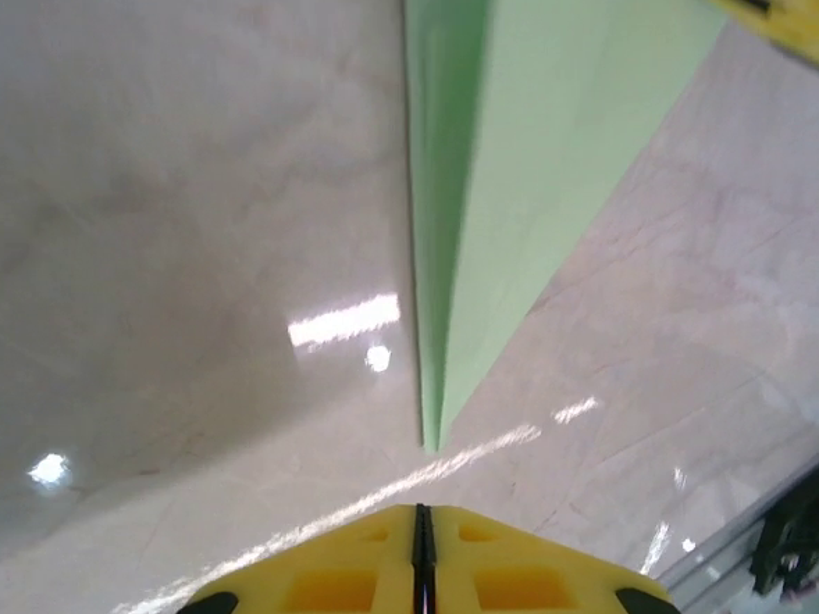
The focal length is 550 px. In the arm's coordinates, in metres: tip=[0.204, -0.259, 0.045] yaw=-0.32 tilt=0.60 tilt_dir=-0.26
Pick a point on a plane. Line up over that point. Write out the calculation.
Plane: pixel (538, 159)
Spot straight below the gripper: (337, 441)
Gap right in the image ≈ 0.045 m
Gap up in the image ≈ 0.055 m
Image right, in the arm's axes = (cos(yaw), sin(yaw)) = (cos(-0.32), sin(-0.32)) = (0.949, -0.315)
Image up, in the arm's axes = (-sin(yaw), cos(yaw)) = (0.315, 0.949)
Move = gap right × image right + gap up × image up = 0.045 × (0.949, -0.315) + 0.055 × (0.315, 0.949) = (0.060, 0.038) m
Target = tip + move = (0.204, -0.259) + (0.060, 0.038) = (0.264, -0.221) m
Distance to move = √(0.060² + 0.038²) = 0.071 m
Lined up before the move (within 0.02 m)? 0.071 ≥ 0.02, so no
